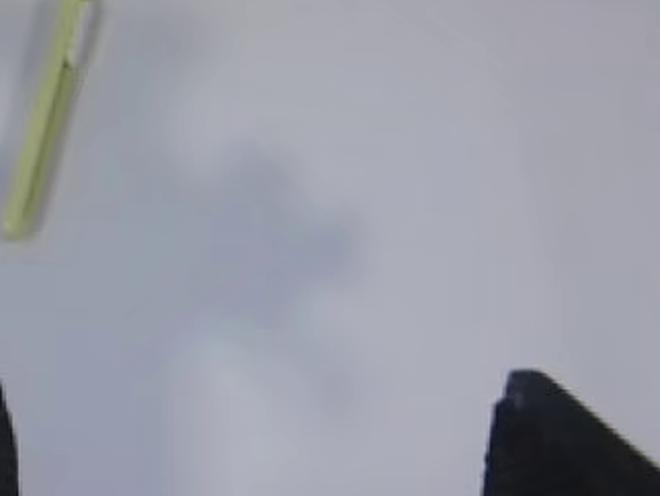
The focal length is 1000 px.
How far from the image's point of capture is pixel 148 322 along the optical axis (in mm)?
394

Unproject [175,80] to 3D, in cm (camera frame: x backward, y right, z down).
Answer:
(-40.9, -6.4, -6.9)

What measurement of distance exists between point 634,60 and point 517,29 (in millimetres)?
48

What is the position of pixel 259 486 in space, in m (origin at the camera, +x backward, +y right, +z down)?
(-0.387, -0.027, 0.090)

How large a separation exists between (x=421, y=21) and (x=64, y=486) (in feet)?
0.765

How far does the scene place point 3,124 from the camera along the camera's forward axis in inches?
15.93

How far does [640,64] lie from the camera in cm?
41.4

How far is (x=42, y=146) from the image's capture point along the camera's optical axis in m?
0.394

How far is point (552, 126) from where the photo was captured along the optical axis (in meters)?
0.409

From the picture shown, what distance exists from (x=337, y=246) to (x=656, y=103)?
140 millimetres

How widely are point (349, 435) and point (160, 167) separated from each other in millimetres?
129

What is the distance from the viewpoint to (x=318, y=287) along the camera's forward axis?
398 mm

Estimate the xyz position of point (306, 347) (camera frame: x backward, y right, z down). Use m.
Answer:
(-0.394, -0.009, 0.039)

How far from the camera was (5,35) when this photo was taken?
0.410 metres

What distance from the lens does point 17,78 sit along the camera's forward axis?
16.04 inches

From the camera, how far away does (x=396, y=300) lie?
0.398m

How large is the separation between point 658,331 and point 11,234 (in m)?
0.253

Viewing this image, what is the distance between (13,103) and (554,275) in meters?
0.229
